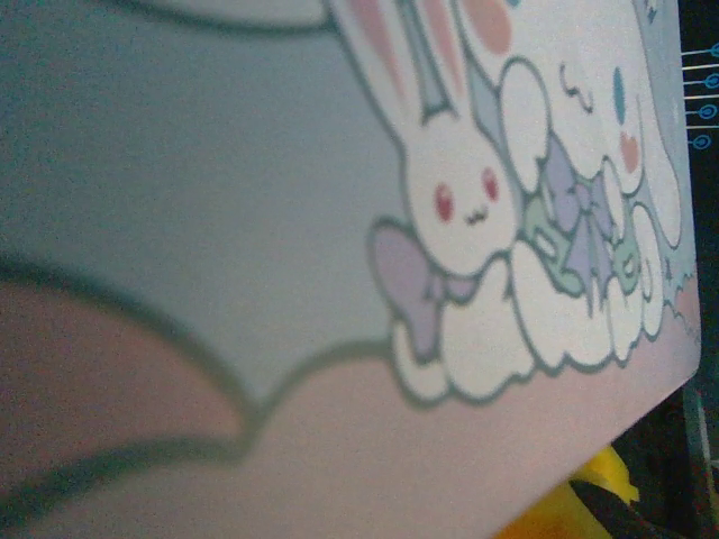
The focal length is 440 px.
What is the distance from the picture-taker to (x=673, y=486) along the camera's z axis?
4.70 inches

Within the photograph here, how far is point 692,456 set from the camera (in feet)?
0.404

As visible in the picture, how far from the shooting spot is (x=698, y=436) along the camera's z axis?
5.14 inches

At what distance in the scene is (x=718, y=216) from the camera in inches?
20.92

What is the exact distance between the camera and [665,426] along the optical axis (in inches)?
5.02

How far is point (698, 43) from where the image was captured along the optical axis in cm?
54.3

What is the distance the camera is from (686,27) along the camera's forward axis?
55.1cm
